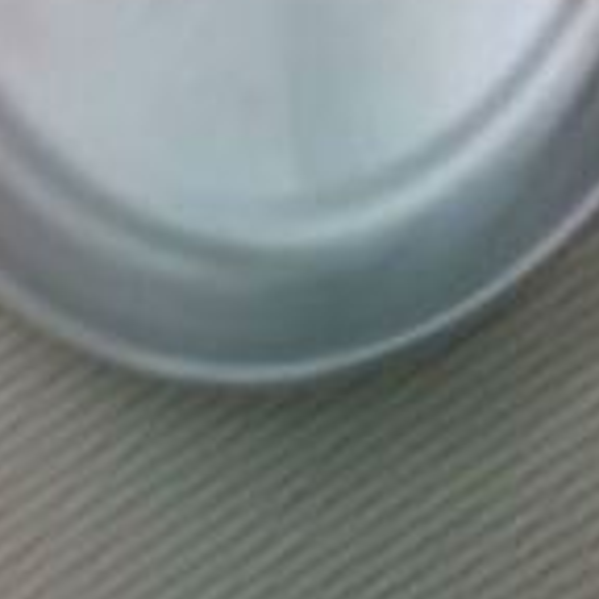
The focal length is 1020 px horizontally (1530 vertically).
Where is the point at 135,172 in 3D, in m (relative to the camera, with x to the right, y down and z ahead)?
(-0.026, -0.014, 0.166)

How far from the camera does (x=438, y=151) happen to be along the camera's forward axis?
0.540ft

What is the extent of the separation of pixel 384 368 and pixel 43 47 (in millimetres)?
65

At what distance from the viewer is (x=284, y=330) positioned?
0.161 metres

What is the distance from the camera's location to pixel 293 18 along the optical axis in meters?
0.167

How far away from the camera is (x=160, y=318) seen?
0.162m

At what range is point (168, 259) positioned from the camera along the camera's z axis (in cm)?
16.4

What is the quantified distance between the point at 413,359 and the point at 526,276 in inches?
0.79

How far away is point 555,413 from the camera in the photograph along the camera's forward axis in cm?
16.4

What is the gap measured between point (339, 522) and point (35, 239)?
57mm

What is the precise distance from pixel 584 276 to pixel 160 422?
0.231ft

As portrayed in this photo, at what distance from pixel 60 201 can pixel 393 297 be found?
0.054m

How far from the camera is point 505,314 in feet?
0.541

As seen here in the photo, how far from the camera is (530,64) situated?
16.5 cm

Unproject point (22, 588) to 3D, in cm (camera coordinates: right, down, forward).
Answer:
(-4.4, 3.1, 16.5)

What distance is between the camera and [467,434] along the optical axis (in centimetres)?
16.4

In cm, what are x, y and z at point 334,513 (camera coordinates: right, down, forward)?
(0.6, 2.3, 16.4)
